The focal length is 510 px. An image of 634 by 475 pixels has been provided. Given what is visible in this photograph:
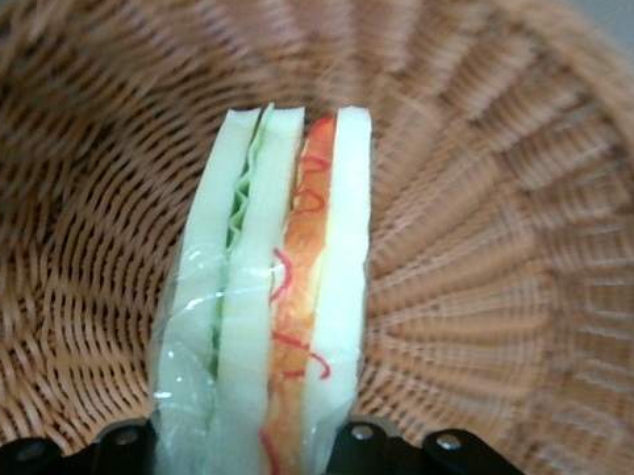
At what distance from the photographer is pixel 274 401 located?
122mm

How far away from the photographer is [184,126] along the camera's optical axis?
0.676ft

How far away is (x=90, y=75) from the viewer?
0.184m

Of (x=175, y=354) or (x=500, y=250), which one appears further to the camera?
(x=500, y=250)

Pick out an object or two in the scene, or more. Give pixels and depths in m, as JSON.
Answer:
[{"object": "sandwich", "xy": [280, 303], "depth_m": 0.129}, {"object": "basket", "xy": [533, 303], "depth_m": 0.210}]

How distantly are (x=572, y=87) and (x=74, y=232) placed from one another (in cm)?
19.6

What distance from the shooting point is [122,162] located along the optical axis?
208 mm

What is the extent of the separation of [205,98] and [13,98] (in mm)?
67

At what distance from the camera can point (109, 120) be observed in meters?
0.204

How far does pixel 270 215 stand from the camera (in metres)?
0.139

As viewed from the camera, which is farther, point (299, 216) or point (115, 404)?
point (115, 404)

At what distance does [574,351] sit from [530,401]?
2.9 cm

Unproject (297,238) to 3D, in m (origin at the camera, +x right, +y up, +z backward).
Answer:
(-0.005, 0.000, -0.136)

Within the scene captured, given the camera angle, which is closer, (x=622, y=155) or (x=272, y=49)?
(x=622, y=155)

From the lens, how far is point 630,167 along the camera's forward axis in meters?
0.165

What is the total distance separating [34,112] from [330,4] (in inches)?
4.42

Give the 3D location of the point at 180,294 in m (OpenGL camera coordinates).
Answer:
(-0.035, -0.014, -0.131)

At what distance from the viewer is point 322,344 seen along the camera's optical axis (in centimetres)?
12.6
